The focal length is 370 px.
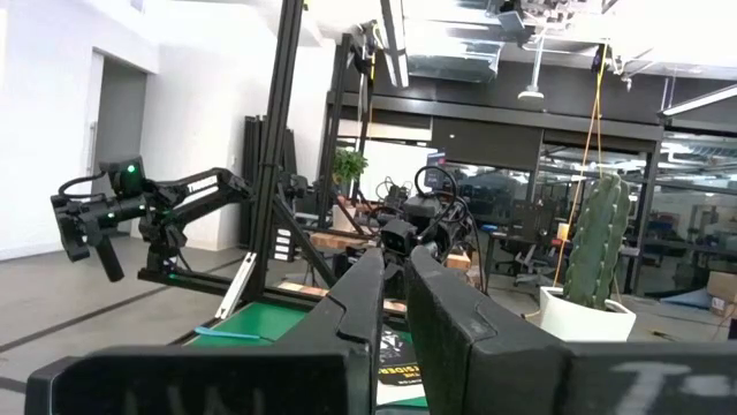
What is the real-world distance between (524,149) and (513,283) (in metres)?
1.569

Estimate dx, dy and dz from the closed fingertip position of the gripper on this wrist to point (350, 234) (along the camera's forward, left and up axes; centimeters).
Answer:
(181.5, 8.4, -12.6)

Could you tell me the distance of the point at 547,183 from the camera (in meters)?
4.385

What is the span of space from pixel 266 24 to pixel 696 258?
549.9cm

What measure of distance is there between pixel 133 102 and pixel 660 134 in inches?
232.94

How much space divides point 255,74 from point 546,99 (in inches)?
131.91

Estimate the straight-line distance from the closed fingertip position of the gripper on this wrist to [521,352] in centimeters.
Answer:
6.5

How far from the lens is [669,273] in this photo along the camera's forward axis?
4323mm

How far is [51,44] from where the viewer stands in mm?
3239

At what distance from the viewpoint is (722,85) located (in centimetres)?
415.8

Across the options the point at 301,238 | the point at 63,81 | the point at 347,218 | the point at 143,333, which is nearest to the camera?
the point at 301,238

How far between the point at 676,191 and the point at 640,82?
1.334 meters

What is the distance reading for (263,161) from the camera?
79.8cm

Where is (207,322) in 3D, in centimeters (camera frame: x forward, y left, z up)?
(66.7, 28.0, -20.6)

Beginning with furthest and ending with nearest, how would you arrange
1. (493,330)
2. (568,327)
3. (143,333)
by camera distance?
(143,333), (568,327), (493,330)

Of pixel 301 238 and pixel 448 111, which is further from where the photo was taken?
pixel 448 111

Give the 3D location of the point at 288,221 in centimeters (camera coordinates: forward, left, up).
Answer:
(80.0, 16.3, -3.3)

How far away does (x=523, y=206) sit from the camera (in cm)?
391.8

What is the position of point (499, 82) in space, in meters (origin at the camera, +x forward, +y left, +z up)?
(4.479, -1.603, 1.477)

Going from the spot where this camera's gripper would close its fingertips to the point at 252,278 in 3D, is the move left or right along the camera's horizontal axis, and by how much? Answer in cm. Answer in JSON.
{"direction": "left", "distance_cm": 24.7}

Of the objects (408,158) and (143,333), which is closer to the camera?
(143,333)

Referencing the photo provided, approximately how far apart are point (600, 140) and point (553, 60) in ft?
3.556

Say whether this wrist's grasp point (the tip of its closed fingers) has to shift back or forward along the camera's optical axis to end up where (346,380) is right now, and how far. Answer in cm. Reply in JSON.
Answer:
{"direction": "back", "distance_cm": 6.9}

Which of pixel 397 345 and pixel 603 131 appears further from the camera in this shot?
pixel 603 131

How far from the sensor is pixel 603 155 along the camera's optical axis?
14.429 ft

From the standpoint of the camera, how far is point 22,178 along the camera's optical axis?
319.2cm

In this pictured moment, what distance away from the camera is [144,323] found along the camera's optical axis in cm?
248.2
